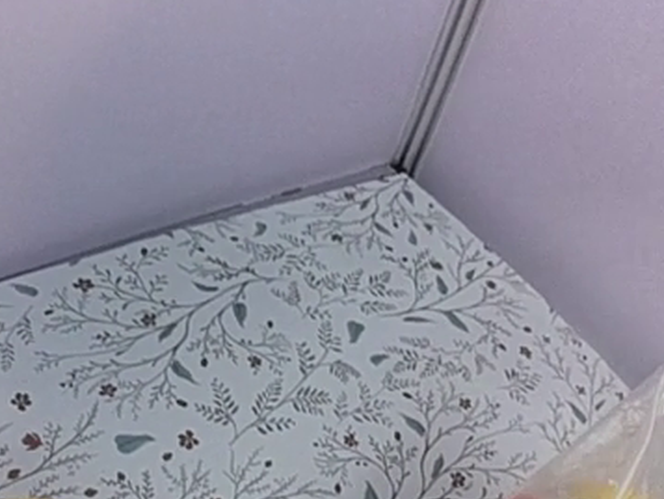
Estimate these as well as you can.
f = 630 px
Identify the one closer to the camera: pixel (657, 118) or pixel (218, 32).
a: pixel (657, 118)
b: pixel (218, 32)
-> b
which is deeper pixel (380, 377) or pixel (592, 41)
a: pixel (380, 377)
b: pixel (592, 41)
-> b
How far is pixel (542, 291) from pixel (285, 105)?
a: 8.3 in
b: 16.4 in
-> b
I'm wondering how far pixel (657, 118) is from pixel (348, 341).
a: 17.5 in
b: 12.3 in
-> a
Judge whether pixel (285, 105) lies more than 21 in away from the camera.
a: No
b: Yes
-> b
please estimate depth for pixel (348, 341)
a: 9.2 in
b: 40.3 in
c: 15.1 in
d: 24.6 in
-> d
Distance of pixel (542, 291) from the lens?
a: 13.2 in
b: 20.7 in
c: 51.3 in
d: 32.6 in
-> d
